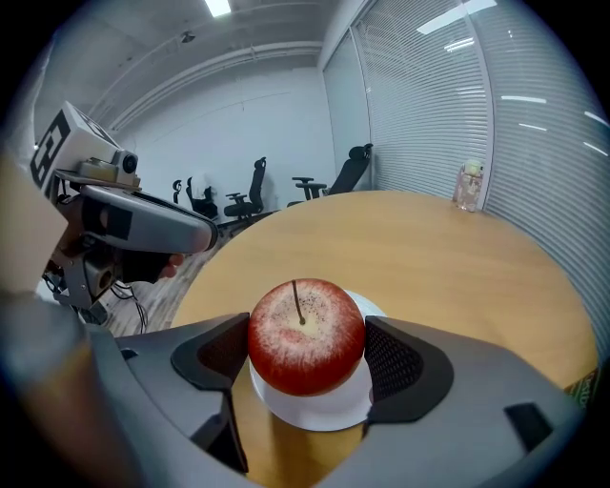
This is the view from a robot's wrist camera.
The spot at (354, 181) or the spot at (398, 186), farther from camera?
spot at (354, 181)

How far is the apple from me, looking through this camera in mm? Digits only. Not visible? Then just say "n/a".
61

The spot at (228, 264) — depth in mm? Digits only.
284

